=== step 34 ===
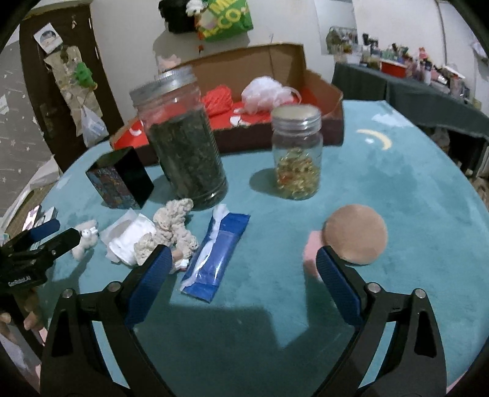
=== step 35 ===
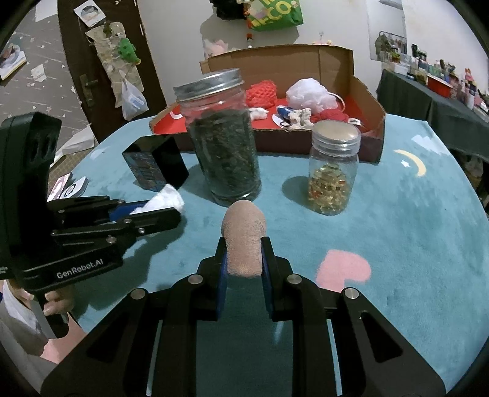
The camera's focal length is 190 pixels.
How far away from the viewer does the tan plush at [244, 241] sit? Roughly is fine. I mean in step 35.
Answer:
~104 millimeters
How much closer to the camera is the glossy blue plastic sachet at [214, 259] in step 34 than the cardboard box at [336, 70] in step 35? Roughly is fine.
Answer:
193 millimeters
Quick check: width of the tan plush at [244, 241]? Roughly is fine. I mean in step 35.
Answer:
~22 millimeters
